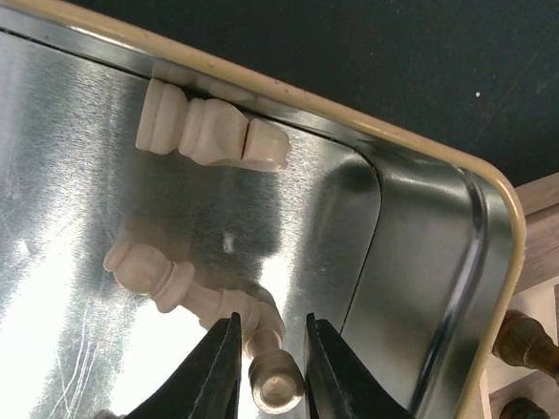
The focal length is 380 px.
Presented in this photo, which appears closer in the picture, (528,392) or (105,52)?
(105,52)

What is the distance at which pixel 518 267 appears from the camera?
7.4 cm

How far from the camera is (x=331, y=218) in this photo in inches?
4.72

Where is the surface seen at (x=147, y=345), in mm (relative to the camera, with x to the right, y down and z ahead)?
(-40, 41, 111)

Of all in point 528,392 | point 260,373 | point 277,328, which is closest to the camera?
point 260,373

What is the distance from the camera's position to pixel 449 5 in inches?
4.74

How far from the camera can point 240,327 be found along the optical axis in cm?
9.1

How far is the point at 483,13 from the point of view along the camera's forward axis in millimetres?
124

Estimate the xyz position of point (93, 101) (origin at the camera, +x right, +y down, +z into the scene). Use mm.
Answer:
(-48, -28, 94)

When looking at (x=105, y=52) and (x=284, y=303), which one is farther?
(x=284, y=303)

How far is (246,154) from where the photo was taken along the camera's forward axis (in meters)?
0.093

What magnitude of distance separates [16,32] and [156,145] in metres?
0.042

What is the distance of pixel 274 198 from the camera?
11.3 cm

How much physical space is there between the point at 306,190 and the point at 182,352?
63 millimetres

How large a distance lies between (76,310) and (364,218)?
90 millimetres

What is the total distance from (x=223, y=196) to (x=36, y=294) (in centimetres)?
5.7

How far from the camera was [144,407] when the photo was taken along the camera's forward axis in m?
0.053

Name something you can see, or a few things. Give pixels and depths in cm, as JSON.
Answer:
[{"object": "cream bishop", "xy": [211, 136], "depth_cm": 8.9}, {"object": "cream pawn", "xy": [275, 383], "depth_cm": 8.5}]
